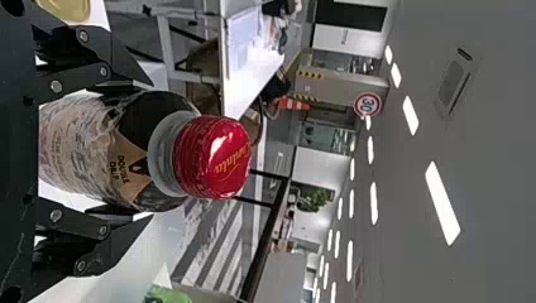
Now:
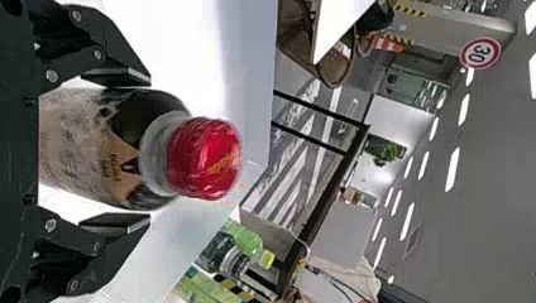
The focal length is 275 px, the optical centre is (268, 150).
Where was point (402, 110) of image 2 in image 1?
[323, 157]
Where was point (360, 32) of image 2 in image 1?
[268, 99]
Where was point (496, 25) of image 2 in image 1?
[374, 82]
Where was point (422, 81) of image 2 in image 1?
[334, 129]
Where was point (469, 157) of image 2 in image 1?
[384, 190]
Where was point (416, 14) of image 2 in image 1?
[315, 77]
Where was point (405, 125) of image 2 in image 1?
[328, 170]
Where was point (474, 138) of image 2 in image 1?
[383, 172]
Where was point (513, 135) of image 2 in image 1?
[409, 166]
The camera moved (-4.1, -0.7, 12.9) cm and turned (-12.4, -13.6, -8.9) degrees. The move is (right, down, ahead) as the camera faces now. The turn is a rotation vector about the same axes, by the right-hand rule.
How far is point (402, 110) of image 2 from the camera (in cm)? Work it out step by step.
Same point in image 1: (323, 157)
Lens distortion: small
Corrected for the turn = (323, 157) rotated by (12.4, 13.6, 8.9) degrees = (400, 110)
Shift in x = 400 - 402 = -2 px, too small to triangulate
Depth by eye: about 931.2 cm
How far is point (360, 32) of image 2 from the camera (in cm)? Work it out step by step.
Same point in image 1: (268, 99)
Lens distortion: small
Corrected for the turn = (268, 99) rotated by (12.4, 13.6, 8.9) degrees = (351, 37)
Shift in x = 351 - 360 = -9 px, too small to triangulate
Depth by eye: about 174.4 cm
